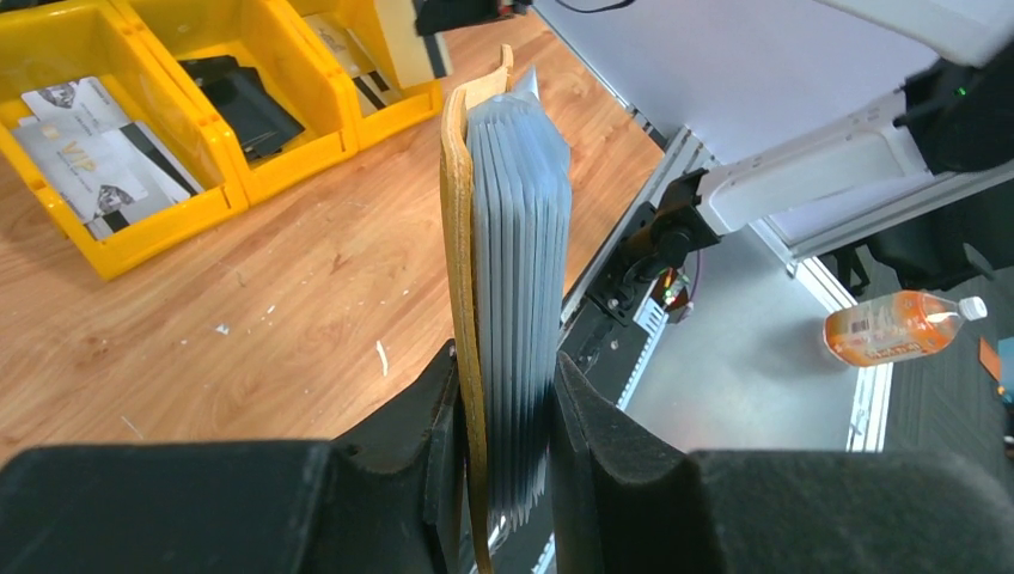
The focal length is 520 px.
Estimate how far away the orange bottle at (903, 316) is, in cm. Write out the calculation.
Real span ≈ 10.3 cm
Opposite edges: (898, 292), (913, 358)
Apparent span = √((913 − 898)² + (358 − 292)²) = 68 px
Distance from the camera = focal length × real span / apparent span = 520 × 10.3 / 68 = 78.8 cm
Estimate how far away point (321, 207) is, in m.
0.502
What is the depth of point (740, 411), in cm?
70.1
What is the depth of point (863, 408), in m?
0.851
